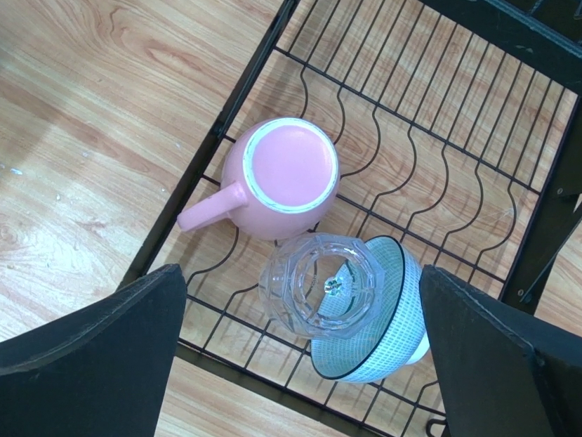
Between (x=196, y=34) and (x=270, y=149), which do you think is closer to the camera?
(x=270, y=149)

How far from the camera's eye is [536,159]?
0.424 m

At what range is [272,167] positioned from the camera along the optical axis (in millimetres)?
269

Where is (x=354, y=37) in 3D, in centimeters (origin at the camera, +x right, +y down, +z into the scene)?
(6.0, -16.9, 42.1)

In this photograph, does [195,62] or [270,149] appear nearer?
[270,149]

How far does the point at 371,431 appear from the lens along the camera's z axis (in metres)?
0.358

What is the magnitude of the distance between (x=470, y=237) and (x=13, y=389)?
16.15 inches

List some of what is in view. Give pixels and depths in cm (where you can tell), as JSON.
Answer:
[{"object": "teal bowl", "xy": [384, 320], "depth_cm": 28.2}, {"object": "clear glass cup", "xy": [322, 285]}]

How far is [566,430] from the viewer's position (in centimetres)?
6.5

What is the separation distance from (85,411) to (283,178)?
0.651ft

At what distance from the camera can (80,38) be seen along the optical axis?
0.388 metres

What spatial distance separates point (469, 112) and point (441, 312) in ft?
1.157

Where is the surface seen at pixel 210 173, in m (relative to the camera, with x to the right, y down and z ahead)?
(-0.068, -0.038, 0.388)

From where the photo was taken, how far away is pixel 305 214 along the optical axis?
273 millimetres

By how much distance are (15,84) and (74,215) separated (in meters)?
0.119

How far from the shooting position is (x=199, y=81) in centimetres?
39.8

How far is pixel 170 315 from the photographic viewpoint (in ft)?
0.441

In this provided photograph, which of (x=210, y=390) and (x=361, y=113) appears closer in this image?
(x=210, y=390)
